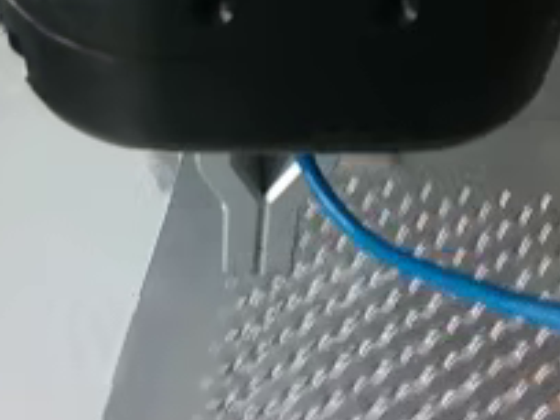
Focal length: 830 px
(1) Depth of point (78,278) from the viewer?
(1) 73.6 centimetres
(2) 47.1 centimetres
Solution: 2
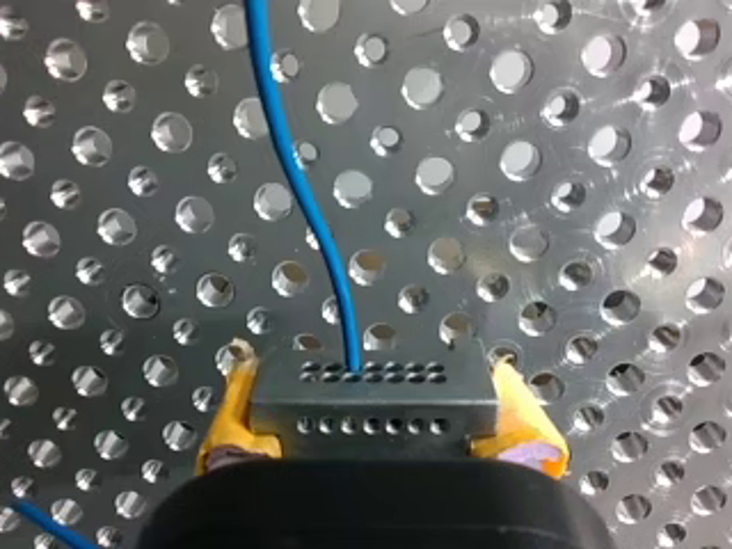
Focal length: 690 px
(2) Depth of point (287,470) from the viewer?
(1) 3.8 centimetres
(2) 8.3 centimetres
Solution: 2
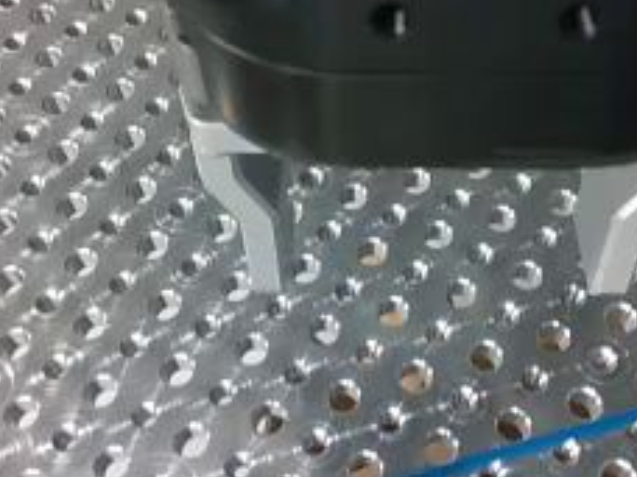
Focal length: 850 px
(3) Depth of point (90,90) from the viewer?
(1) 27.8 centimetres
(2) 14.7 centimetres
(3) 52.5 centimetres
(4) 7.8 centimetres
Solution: 1
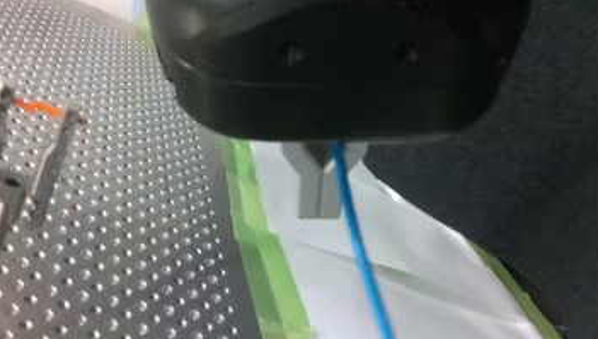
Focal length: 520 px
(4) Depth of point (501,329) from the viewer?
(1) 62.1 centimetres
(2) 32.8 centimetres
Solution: 1
